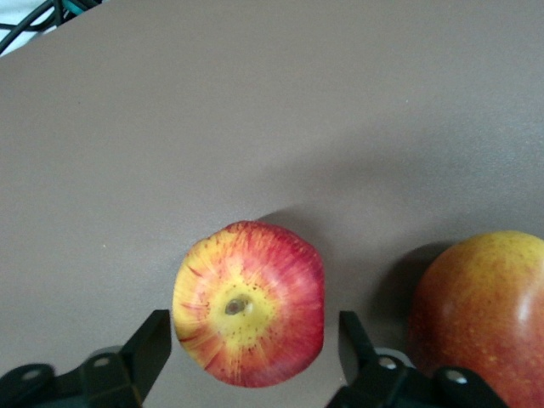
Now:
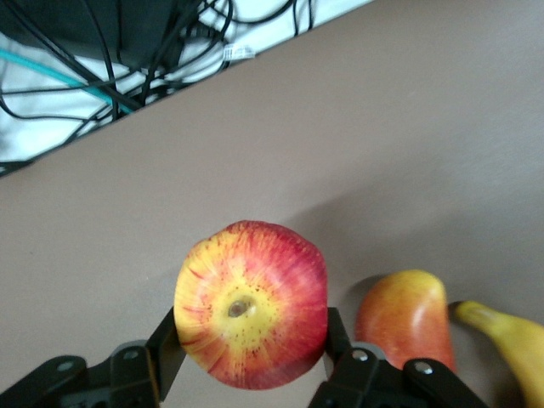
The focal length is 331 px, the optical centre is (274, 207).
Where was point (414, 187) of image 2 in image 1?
[495, 112]
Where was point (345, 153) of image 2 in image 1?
[391, 64]
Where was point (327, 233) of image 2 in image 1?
[364, 181]
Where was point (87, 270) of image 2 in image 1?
[22, 238]
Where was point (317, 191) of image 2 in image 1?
[349, 121]
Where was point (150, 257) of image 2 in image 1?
[109, 220]
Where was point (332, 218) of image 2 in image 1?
[371, 160]
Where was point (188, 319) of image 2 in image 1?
moved
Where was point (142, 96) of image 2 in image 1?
out of view
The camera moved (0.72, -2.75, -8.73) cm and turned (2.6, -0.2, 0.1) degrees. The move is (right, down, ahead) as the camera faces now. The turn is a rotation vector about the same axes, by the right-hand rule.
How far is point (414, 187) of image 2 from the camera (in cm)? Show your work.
Match in image 1: (495, 112)
Lens distortion: small
Without the rotation = (495, 112) rotated by (-2.6, 0.2, -0.1) degrees = (494, 127)
Disparity in x = 494 − 414 = 80 px
Pixels from centre = 494 − 274 = 220 px
Depth = (focal length × move right − pixels from centre × move ahead) / disparity = (331 × 0.72 − 220 × (-8.73)) / 80 = (238.32 − (-1920.6)) / 80 = 2158.92 / 80 = 27.0 cm
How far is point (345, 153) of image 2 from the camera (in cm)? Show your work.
Match in image 1: (391, 64)
Lens distortion: small
Without the rotation = (391, 64) rotated by (-2.6, 0.2, -0.1) degrees = (390, 81)
Disparity in y = 81 − 153 = -72 px
Pixels from centre = 81 − 207 = -126 px
Depth = (focal length × move down − pixels from centre × move ahead) / disparity = (331 × (-2.75) − (-126) × (-8.73)) / (-72) = (-910.25 − 1099.98) / (-72) = -2010.23 / (-72) = 27.9 cm
